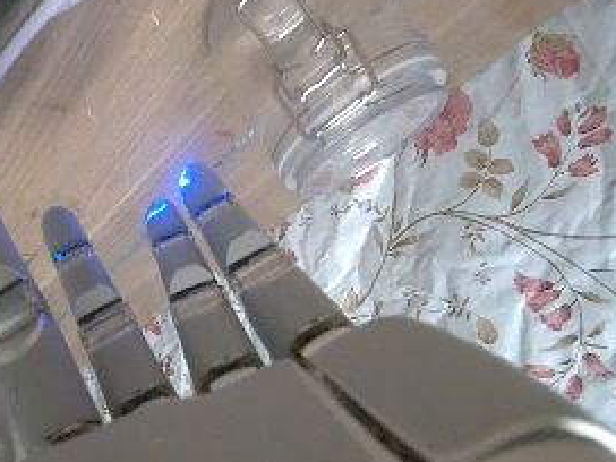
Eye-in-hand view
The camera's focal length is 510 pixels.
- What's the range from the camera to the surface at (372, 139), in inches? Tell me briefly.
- The range from the camera to the surface at (372, 139) is 9.5 in.
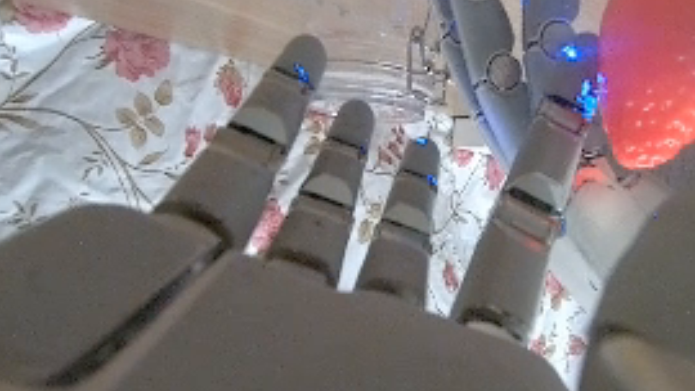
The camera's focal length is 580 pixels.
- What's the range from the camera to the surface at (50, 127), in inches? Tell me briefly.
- The range from the camera to the surface at (50, 127) is 22.9 in.
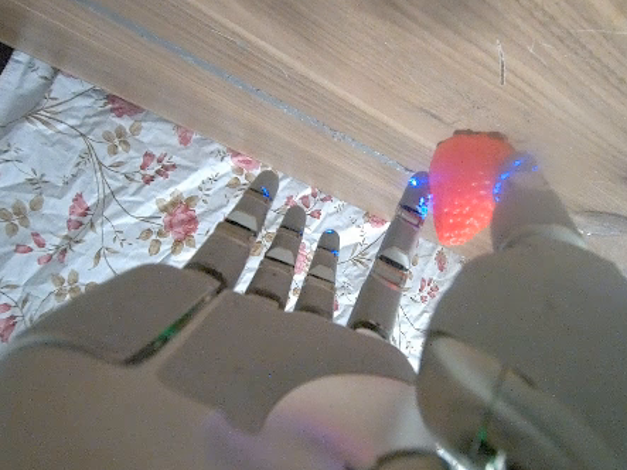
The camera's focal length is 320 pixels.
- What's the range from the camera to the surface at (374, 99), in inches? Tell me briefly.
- The range from the camera to the surface at (374, 99) is 10.9 in.
